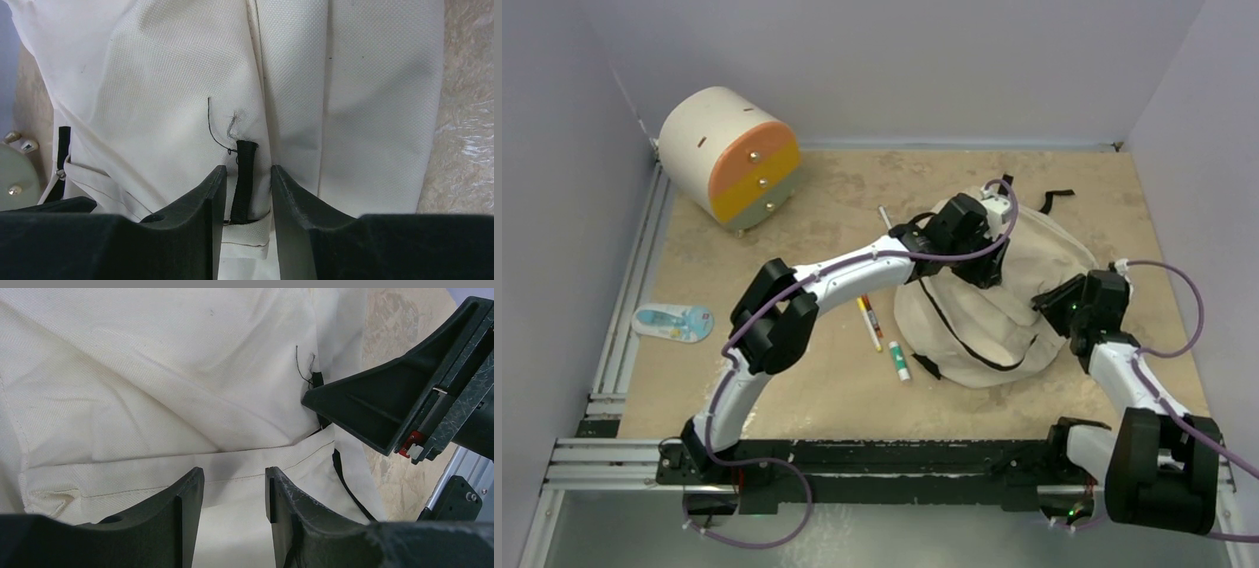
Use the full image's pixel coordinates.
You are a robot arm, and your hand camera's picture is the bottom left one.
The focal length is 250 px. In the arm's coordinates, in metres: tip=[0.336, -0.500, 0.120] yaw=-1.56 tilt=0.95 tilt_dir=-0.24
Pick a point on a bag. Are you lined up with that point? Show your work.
Bag: pixel (146, 375)
Going straight down, the gripper lands at: (226, 469)
Offset right in the picture: about -0.053 m
Offset up in the picture: about 0.057 m
Picture right, in the arm's axes = (cos(yaw), sin(yaw)) = (cos(-1.56), sin(-1.56)) = (0.011, -1.000)
Picture up, in the arm's axes = (-sin(yaw), cos(yaw)) = (1.000, 0.011)
Move = offset right * picture right + offset up * picture up = -0.053 * (0.011, -1.000) + 0.057 * (1.000, 0.011) = (0.056, 0.054) m
New position = tip + move = (0.336, -0.500) + (0.056, 0.054) = (0.392, -0.446) m
Distance to move = sqrt(0.056^2 + 0.054^2) = 0.078 m
Lined up (within 0.02 m)? 0.078 >= 0.02, so no
